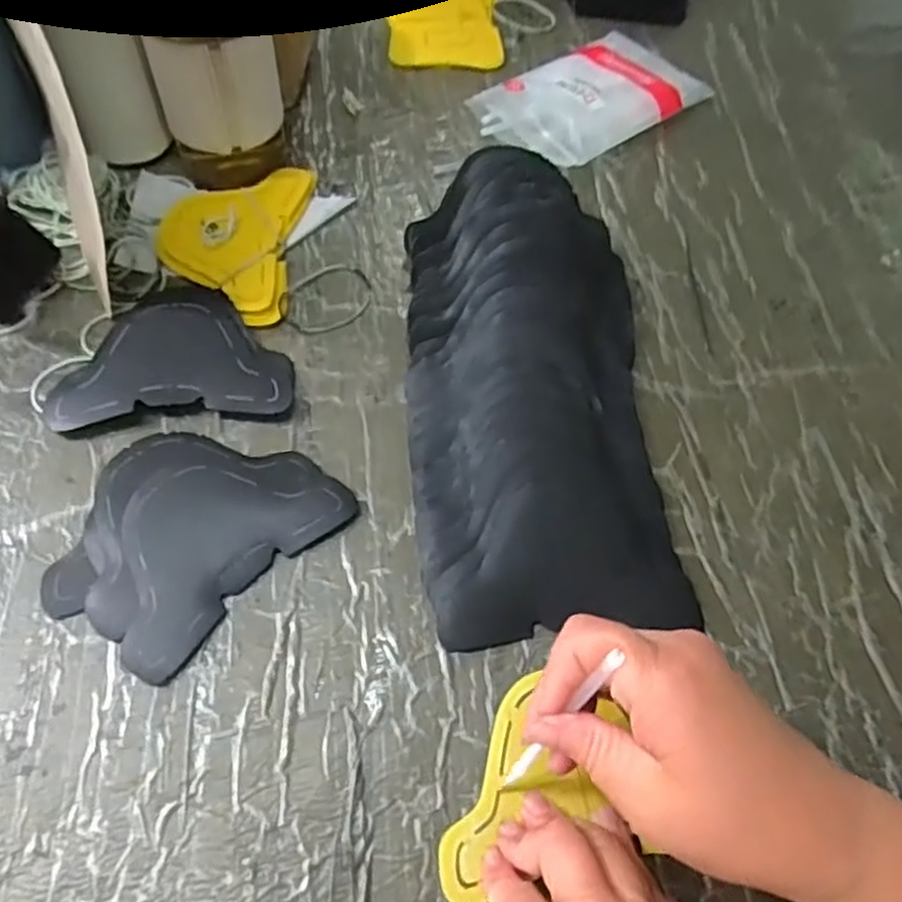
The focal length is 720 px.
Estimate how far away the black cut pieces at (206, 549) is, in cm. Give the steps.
Edge pixels: (100, 635), (305, 455)
Physical span ≈ 14.6 cm
Apparent span = √((305 − 100)² + (635 − 455)²) = 273 px
Depth = focal length × physical span ÷ apparent span = 720 × 14.6 ÷ 273 = 38.5 cm
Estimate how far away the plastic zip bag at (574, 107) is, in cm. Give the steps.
Edge pixels: (466, 104), (712, 91)
Physical span ≈ 20.3 cm
Apparent span = √((712 − 466)² + (104 − 91)²) = 246 px
Depth = focal length × physical span ÷ apparent span = 720 × 20.3 ÷ 246 = 59.4 cm
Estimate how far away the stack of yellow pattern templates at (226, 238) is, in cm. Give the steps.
Edge pixels: (157, 226), (297, 225)
Physical span ≈ 9.5 cm
Apparent span = √((297 − 157)² + (226 − 225)²) = 140 px
Depth = focal length × physical span ÷ apparent span = 720 × 9.5 ÷ 140 = 48.9 cm
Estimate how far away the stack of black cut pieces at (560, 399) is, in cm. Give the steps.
Edge pixels: (480, 149), (584, 615)
Physical span ≈ 28.7 cm
Apparent span = √((584 − 480)² + (615 − 149)²) = 477 px
Depth = focal length × physical span ÷ apparent span = 720 × 28.7 ÷ 477 = 43.3 cm
